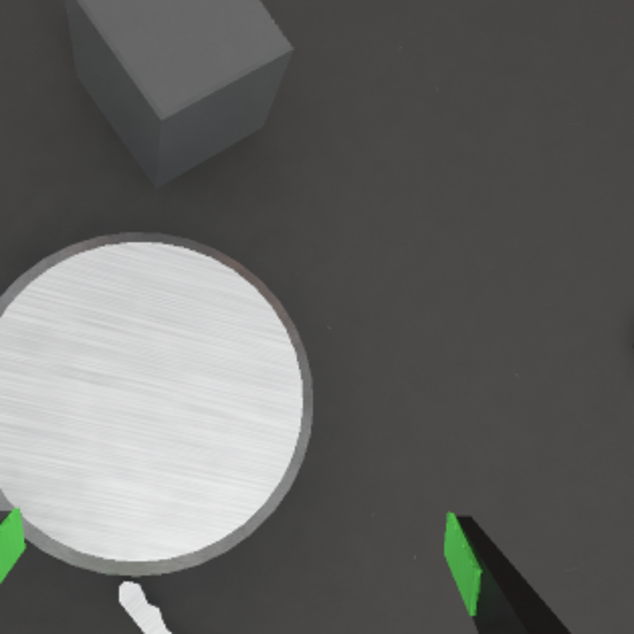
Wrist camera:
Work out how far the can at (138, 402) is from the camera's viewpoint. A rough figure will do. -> Approximately 14 centimetres
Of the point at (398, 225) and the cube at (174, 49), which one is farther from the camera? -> The point at (398, 225)
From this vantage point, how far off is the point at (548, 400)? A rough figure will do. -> Approximately 22 centimetres
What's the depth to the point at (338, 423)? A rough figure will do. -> Approximately 19 centimetres
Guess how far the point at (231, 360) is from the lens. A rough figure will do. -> Approximately 15 centimetres
